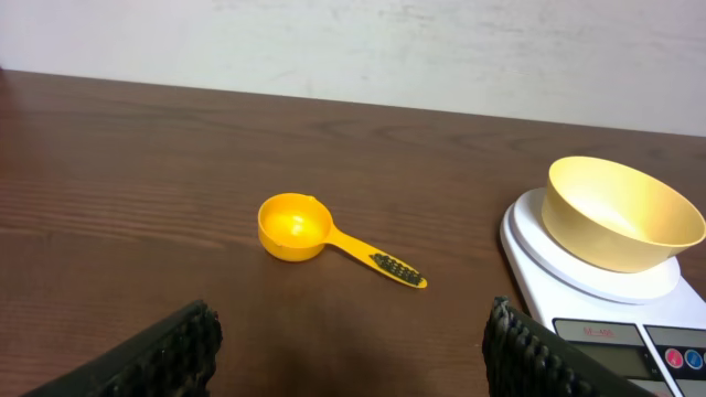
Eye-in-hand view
### Does the white scale at <626, 315> lie within 61 cm of the gripper's fingertips in a direct line? Return a boolean.
True

### Hey, how would you shift the yellow scoop at <298, 227> so it ends up where the pale yellow bowl at <619, 218> is? Use the camera's left/right, up/down and forward/back. A rough figure will do.
31 cm right / 1 cm up / 1 cm forward.

